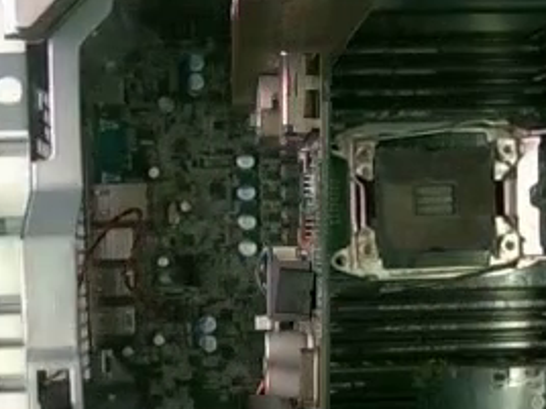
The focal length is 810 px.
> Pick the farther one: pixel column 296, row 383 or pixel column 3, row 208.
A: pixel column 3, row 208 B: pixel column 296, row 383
A
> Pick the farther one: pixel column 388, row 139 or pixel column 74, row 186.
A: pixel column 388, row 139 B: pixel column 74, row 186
A
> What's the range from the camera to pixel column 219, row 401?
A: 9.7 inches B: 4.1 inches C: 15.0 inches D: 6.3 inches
C
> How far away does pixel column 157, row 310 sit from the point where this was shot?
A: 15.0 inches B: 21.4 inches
A
